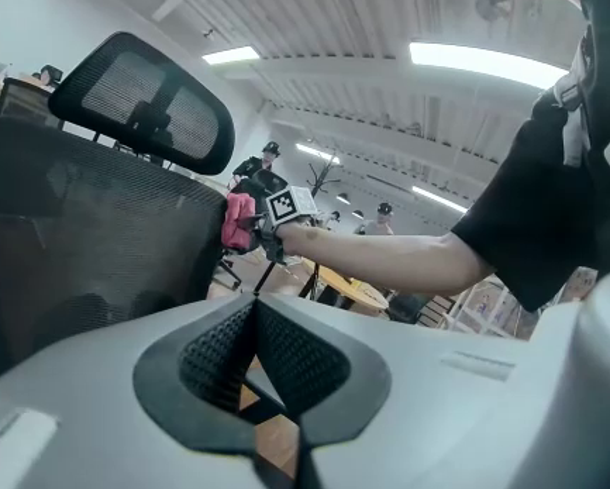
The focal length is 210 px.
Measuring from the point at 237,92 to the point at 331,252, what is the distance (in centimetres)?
462.5

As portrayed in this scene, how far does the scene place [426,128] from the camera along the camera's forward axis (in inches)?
110.90

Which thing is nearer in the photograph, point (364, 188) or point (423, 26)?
point (423, 26)

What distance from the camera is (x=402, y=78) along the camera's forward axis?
175.7 centimetres

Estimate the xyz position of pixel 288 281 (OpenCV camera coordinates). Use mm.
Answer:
(-249, 569, 3347)

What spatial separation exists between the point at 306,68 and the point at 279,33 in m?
0.600

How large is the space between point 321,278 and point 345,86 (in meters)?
2.784

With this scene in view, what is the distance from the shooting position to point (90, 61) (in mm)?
108

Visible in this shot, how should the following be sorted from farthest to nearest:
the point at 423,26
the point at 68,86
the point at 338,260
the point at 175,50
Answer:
the point at 175,50
the point at 423,26
the point at 338,260
the point at 68,86

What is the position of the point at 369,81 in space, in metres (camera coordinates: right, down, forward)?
(0.824, -1.747, 1.954)

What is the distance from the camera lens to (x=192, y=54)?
7.775ft

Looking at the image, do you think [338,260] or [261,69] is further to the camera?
[261,69]

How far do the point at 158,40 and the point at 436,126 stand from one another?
178.60 inches

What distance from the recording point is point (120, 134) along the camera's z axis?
231 millimetres

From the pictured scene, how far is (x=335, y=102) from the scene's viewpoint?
3196 millimetres

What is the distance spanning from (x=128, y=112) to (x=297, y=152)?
4925mm

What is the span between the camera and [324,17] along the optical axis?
147.0 cm

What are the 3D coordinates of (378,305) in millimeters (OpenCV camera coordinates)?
(562, 469, 1681)

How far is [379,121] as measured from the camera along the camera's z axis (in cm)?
325.7

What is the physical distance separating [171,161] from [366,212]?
17.495 feet

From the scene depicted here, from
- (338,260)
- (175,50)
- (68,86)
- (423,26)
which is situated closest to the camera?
(68,86)

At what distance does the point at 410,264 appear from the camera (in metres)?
0.350

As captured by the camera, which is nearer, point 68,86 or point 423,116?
point 68,86
